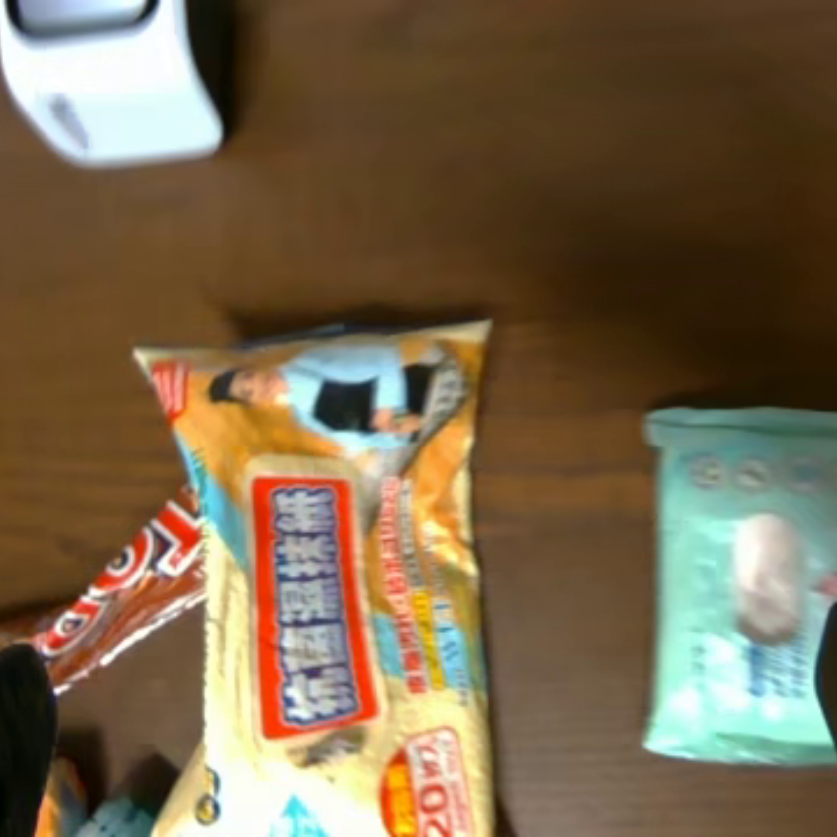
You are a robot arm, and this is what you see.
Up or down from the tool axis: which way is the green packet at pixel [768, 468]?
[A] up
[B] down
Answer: B
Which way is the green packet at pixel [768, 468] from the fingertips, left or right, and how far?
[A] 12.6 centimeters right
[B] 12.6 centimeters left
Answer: A
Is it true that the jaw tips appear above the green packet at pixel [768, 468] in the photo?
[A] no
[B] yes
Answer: A
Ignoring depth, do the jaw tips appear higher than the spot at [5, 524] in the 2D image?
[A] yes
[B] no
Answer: B
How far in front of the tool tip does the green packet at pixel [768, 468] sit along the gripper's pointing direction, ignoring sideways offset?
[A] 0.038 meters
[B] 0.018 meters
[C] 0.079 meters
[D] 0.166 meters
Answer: D
